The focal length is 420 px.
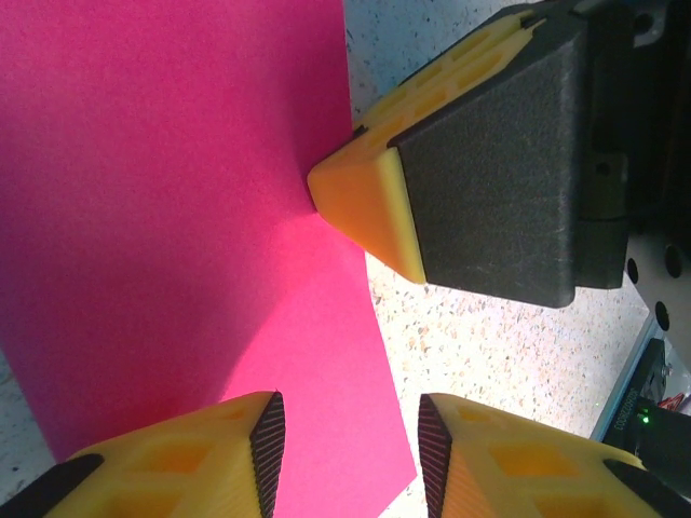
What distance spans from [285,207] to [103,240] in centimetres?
4.6

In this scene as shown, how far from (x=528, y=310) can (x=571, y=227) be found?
15.2cm

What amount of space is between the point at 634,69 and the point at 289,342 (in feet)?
0.334

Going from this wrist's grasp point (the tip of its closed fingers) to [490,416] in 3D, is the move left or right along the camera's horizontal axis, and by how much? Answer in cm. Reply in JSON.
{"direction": "right", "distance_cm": 2.5}

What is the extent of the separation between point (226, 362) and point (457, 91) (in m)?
0.084

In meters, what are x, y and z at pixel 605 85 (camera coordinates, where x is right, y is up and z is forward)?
(0.050, 0.033, 0.079)

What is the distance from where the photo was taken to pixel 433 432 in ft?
0.260

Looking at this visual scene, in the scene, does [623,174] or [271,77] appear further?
[271,77]

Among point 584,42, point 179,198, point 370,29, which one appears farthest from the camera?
point 370,29

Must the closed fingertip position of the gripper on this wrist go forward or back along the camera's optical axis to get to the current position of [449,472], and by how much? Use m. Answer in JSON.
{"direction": "back", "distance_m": 0.026}

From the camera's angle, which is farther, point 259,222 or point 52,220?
point 259,222

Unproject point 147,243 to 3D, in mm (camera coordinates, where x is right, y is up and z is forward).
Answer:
(-44, 3, 93)

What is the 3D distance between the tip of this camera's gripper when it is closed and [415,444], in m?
0.089

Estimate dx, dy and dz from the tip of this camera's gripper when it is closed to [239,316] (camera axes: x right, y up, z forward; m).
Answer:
(-0.029, 0.019, 0.017)

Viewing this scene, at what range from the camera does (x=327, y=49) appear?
0.121 m

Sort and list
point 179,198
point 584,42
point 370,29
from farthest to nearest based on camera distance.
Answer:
point 370,29 > point 179,198 > point 584,42

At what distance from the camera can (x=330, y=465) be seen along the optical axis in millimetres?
138

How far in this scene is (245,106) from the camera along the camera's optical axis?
10.6 centimetres

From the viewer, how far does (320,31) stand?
0.119 m

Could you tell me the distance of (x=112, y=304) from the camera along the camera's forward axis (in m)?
0.090

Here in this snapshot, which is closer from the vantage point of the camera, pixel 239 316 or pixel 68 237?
pixel 68 237

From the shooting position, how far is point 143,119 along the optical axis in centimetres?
9.1

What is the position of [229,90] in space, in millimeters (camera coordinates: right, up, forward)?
(-28, 41, 103)

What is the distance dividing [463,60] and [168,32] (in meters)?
0.068

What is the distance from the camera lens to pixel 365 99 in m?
0.133

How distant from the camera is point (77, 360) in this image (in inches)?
3.40

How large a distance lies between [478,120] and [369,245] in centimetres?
4.2
